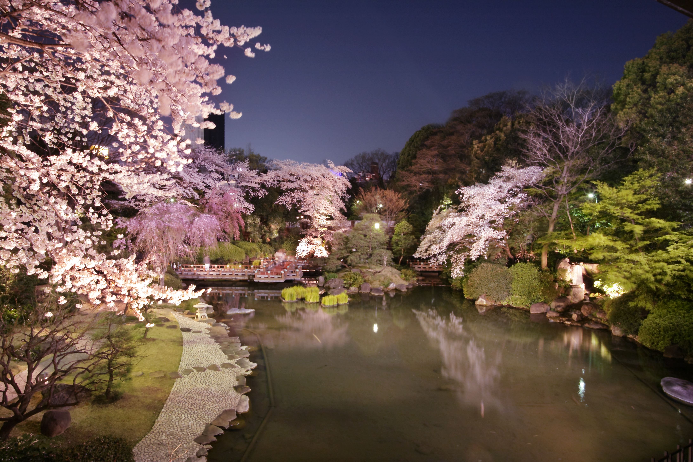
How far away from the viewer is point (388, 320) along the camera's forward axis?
36.7ft

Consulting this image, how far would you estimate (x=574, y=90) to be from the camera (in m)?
12.7

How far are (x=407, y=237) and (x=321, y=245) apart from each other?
4472 mm

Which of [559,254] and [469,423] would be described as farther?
[559,254]

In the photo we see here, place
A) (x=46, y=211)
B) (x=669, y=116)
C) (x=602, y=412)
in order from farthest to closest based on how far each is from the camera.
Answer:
1. (x=669, y=116)
2. (x=602, y=412)
3. (x=46, y=211)

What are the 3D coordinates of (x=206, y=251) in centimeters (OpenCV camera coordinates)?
(-645, 94, 1638)

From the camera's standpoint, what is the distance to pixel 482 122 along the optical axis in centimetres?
1991

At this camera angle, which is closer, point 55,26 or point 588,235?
point 55,26

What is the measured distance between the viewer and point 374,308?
498 inches

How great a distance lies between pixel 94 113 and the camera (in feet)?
27.0

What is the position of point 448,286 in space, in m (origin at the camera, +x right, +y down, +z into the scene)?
(4.77, 2.59, 16.64)

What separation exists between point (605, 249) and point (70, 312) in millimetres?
12710

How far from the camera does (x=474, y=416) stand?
5.65m

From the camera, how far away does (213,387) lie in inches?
239

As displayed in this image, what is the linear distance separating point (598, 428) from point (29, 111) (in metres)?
9.30

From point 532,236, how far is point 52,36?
14.4 meters

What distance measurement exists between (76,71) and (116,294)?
4.32m

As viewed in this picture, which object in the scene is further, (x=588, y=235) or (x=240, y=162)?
(x=240, y=162)

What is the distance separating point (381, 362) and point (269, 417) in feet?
9.83

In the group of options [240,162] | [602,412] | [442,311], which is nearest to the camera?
[602,412]

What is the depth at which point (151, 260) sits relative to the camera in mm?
10664

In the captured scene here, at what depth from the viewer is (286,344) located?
8.75m

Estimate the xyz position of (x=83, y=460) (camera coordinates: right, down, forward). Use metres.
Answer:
(-2.48, 2.17, 3.37)
